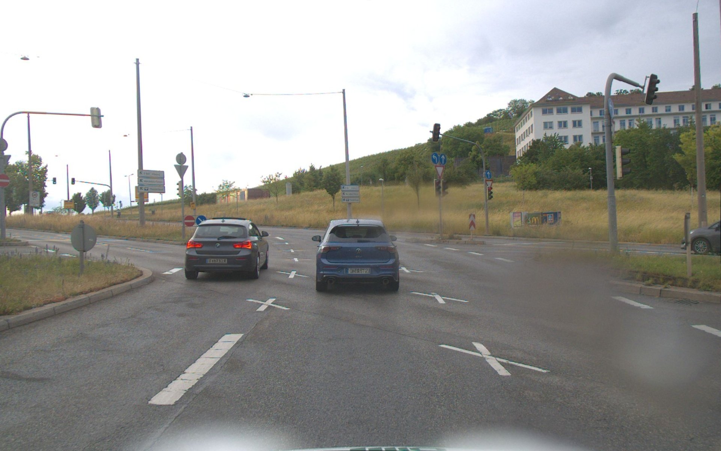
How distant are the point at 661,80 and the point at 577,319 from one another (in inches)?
636

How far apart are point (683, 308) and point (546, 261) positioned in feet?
21.0

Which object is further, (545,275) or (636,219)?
(636,219)

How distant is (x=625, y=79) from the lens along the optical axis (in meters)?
19.1

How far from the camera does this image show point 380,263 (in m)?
11.8

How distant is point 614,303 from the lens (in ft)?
36.2

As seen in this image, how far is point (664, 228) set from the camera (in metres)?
32.1

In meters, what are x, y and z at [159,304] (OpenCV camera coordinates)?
(-3.77, 1.43, 11.06)

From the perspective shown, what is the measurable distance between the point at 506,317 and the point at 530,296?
2316 millimetres

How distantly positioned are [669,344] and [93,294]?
376 inches

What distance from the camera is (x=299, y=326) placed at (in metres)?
8.86

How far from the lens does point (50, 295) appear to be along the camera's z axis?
413 inches

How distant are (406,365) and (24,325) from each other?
5649 mm

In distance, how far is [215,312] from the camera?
10.2 meters

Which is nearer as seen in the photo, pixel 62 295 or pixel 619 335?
pixel 619 335

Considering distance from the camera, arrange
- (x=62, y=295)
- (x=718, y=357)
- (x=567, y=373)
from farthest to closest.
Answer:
(x=62, y=295)
(x=718, y=357)
(x=567, y=373)

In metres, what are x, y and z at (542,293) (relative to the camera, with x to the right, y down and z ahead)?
(3.60, 1.40, 12.41)

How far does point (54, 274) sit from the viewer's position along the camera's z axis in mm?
13157

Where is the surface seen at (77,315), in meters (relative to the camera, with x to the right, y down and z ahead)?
(-4.62, 1.44, 9.71)

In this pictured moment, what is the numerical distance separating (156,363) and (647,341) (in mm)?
6060

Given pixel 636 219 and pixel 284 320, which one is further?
pixel 636 219

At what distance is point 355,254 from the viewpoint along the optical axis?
38.6 feet

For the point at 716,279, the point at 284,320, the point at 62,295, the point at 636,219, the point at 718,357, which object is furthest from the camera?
the point at 636,219
